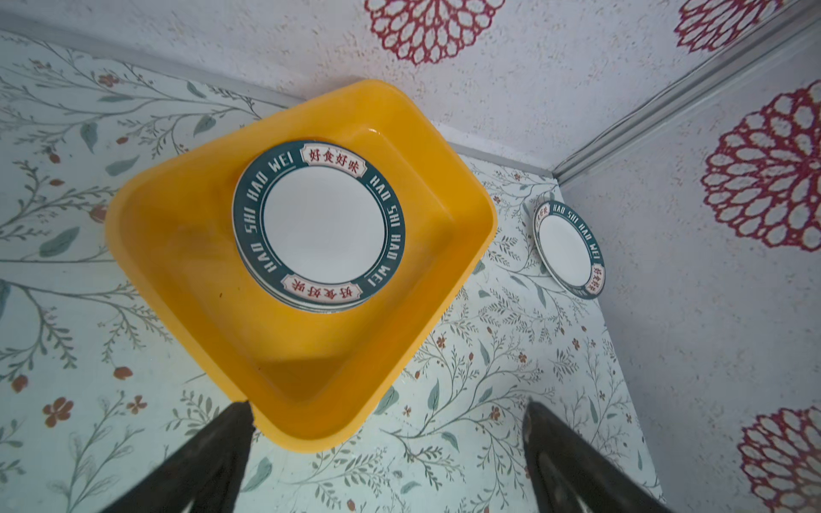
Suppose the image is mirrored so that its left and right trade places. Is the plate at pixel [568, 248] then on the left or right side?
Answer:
left
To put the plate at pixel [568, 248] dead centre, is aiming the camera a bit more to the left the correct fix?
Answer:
no
